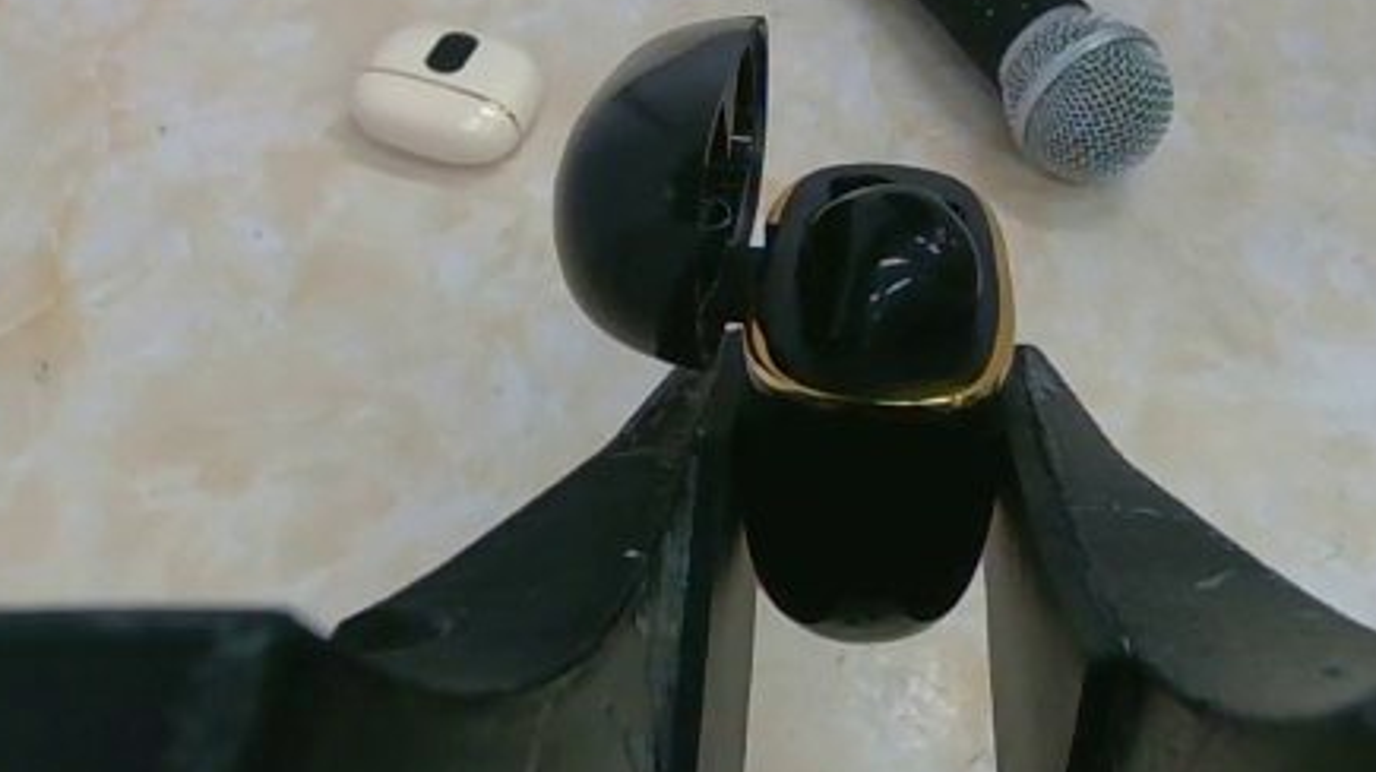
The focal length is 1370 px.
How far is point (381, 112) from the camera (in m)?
0.407
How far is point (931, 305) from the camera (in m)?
0.111
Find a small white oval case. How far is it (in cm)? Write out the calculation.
Position in the image: (447, 90)
Edge pixels: (367, 68), (532, 123)
Size in pixels = √((532 − 367)² + (123 − 68)²) = 174 px
Actual size ≈ 5.2 cm
Depth = focal length × actual size ÷ size in pixels = 1370 × 5.2 ÷ 174 = 40.9 cm
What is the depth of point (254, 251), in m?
0.393
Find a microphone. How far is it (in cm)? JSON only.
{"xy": [1073, 68], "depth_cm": 40.3}
